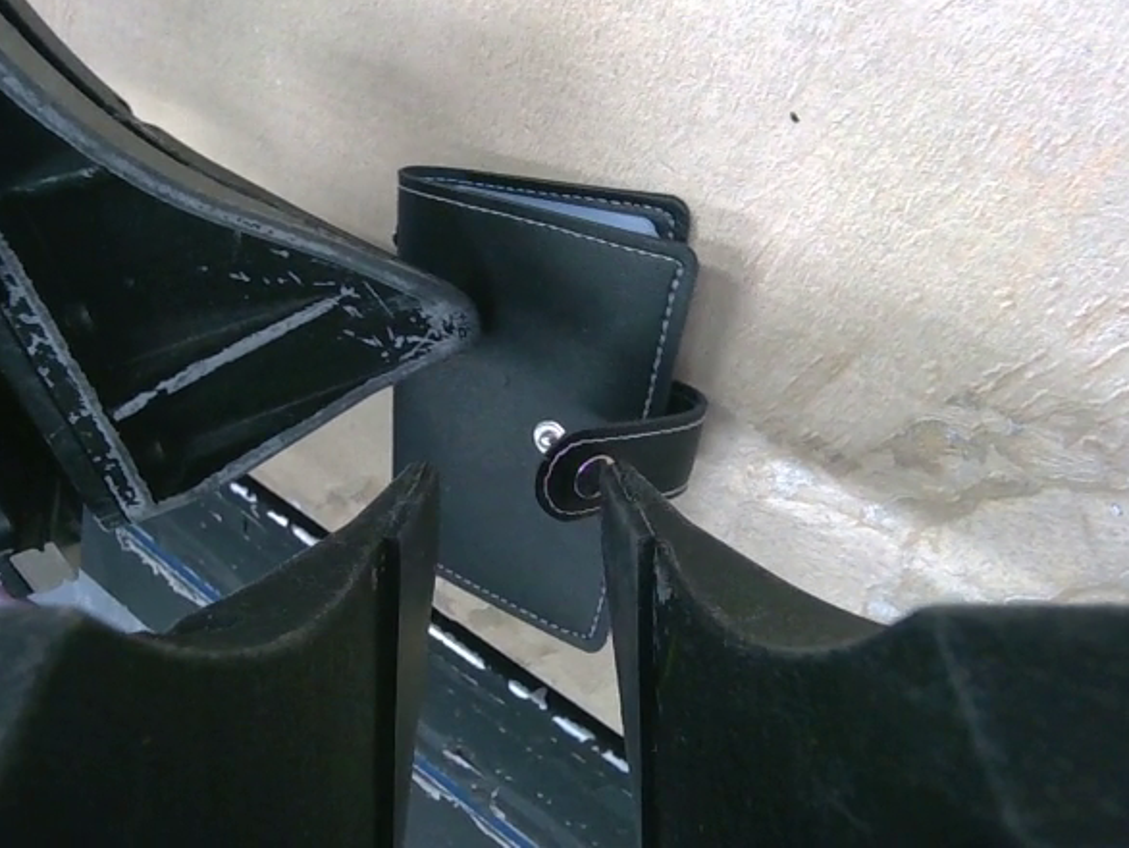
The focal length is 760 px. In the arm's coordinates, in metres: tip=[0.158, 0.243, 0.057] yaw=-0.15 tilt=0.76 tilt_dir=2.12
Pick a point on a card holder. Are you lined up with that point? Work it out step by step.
Card holder: at (578, 274)
Spot straight below the gripper: (585, 430)
Error right in the image ≈ -0.003 m
Error up in the image ≈ 0.035 m
Image right, in the arm's axes = (cos(yaw), sin(yaw)) = (cos(-0.15), sin(-0.15)) = (0.989, -0.149)
Image up, in the arm's axes = (-sin(yaw), cos(yaw)) = (0.149, 0.989)
Move = error right * image right + error up * image up = -0.003 * (0.989, -0.149) + 0.035 * (0.149, 0.989) = (0.002, 0.035) m
Goal = tip + move = (0.158, 0.243) + (0.002, 0.035) = (0.160, 0.278) m
Distance to move = sqrt(0.002^2 + 0.035^2) = 0.035 m
Lined up (within 0.02 m)? 0.035 >= 0.02, so no
